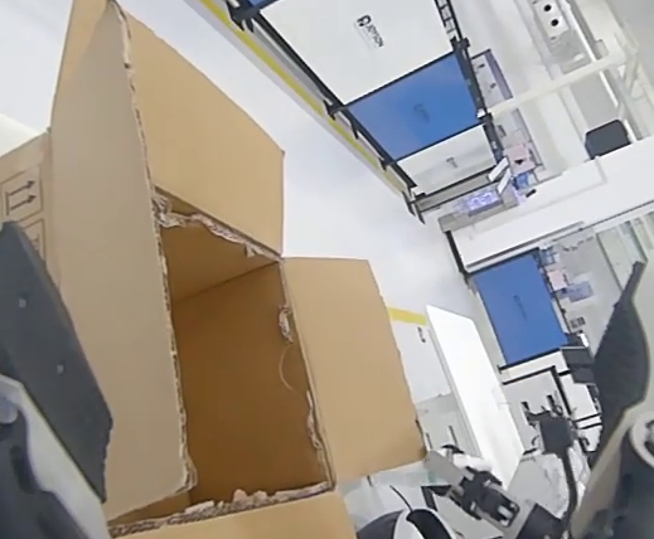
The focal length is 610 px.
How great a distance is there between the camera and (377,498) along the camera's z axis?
102.21 inches

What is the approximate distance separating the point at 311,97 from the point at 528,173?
4055mm

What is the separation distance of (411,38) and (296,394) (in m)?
3.747

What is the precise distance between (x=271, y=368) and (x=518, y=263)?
7.249 meters

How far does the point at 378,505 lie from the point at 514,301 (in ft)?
17.274

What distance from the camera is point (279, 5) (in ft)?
10.796

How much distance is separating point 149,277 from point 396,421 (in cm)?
43.3

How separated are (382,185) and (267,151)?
475.1cm

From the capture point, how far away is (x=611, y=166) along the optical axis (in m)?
7.102

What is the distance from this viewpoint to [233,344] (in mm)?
615

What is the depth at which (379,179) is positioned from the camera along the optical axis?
532.0 cm

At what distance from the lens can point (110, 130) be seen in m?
0.269

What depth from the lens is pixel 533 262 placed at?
738.3 cm

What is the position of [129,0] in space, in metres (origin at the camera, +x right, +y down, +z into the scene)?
(-0.762, -1.037, 2.257)

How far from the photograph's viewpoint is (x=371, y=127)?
489.3cm

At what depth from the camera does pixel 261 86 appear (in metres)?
3.314

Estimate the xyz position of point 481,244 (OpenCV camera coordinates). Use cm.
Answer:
(192.1, -30.6, 744.1)

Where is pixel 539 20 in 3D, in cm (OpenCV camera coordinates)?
(282.6, -330.4, 777.9)
